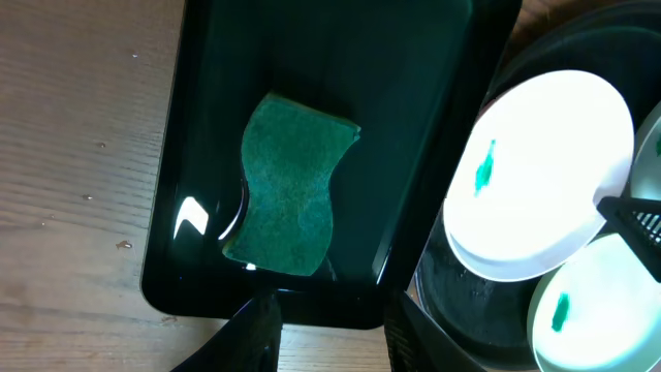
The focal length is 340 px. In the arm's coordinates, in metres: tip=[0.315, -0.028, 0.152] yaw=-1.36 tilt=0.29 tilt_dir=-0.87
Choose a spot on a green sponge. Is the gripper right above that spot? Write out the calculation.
Green sponge: pixel (290, 186)
Where the gripper would land: (278, 175)
Offset right in the picture ≈ 0.007 m
Offset up in the picture ≈ -0.009 m
Picture right, in the arm's axes = (cos(yaw), sin(yaw)) = (cos(-1.36), sin(-1.36)) = (0.209, -0.978)
Picture up, in the arm's axes = (-sin(yaw), cos(yaw)) = (0.978, 0.209)
Move = offset right × picture right + offset up × picture up = 0.007 × (0.209, -0.978) + (-0.009) × (0.978, 0.209) = (-0.007, -0.009) m
Target = tip + move = (0.315, -0.028) + (-0.007, -0.009) = (0.308, -0.037) m
Length of the move = √((-0.007)² + (-0.009)²) = 0.011 m
Lined up (within 0.02 m)? 0.011 < 0.02, so yes
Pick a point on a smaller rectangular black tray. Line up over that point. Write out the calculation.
Smaller rectangular black tray: pixel (207, 125)
Where the gripper would land: (278, 175)
Offset right in the picture ≈ -0.043 m
Offset up in the picture ≈ 0.030 m
Picture right, in the arm's axes = (cos(yaw), sin(yaw)) = (cos(-1.36), sin(-1.36)) = (0.209, -0.978)
Picture up, in the arm's axes = (-sin(yaw), cos(yaw)) = (0.978, 0.209)
Move = offset right × picture right + offset up × picture up = -0.043 × (0.209, -0.978) + 0.030 × (0.978, 0.209) = (0.020, 0.048) m
Target = tip + move = (0.315, -0.028) + (0.020, 0.048) = (0.335, 0.020) m
Length of the move = √(0.020² + 0.048²) = 0.052 m
Lined up already (within 0.02 m)? 0.052 ≥ 0.02, so no
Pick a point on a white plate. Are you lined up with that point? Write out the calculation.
White plate: pixel (547, 175)
Where the gripper would land: (278, 175)
Offset right in the picture ≈ 0.239 m
Offset up in the picture ≈ -0.020 m
Picture right, in the arm's axes = (cos(yaw), sin(yaw)) = (cos(-1.36), sin(-1.36)) = (0.209, -0.978)
Picture up, in the arm's axes = (-sin(yaw), cos(yaw)) = (0.978, 0.209)
Move = offset right × picture right + offset up × picture up = 0.239 × (0.209, -0.978) + (-0.020) × (0.978, 0.209) = (0.030, -0.238) m
Target = tip + move = (0.315, -0.028) + (0.030, -0.238) = (0.345, -0.266) m
Length of the move = √(0.030² + (-0.238)²) = 0.240 m
Lined up (within 0.02 m)? 0.240 ≥ 0.02, so no
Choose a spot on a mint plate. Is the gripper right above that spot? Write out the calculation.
Mint plate: pixel (577, 311)
Where the gripper would land: (278, 175)
Offset right in the picture ≈ 0.314 m
Offset up in the picture ≈ -0.178 m
Picture right, in the arm's axes = (cos(yaw), sin(yaw)) = (cos(-1.36), sin(-1.36)) = (0.209, -0.978)
Picture up, in the arm's axes = (-sin(yaw), cos(yaw)) = (0.978, 0.209)
Move = offset right × picture right + offset up × picture up = 0.314 × (0.209, -0.978) + (-0.178) × (0.978, 0.209) = (-0.108, -0.344) m
Target = tip + move = (0.315, -0.028) + (-0.108, -0.344) = (0.207, -0.372) m
Length of the move = √((-0.108)² + (-0.344)²) = 0.361 m
Lined up (within 0.02 m)? 0.361 ≥ 0.02, so no
